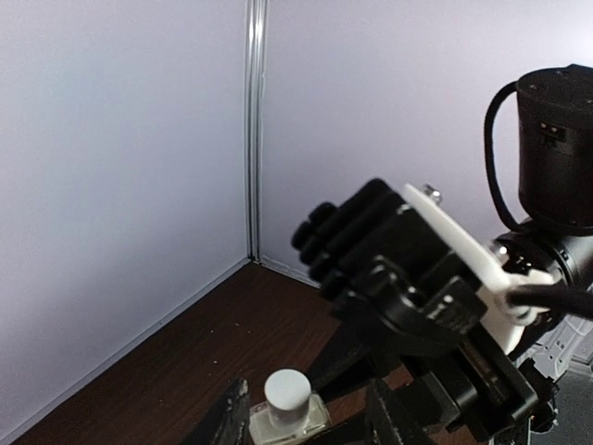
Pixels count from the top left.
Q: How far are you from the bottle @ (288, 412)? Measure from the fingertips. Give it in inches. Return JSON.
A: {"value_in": 0.4}
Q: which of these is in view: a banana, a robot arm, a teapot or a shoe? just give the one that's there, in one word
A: robot
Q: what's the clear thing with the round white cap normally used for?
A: holding liquid
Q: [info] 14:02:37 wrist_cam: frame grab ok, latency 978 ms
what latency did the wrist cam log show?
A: 978 ms
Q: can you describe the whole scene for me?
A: a black robot arm with a white bracket and a thick cable reaches in from the right over a dark brown wood-look surface. near the bottom, a clear container with a round white cap sits by the black gripper fingers. plain pale panels meet at a metal corner strip in the background.
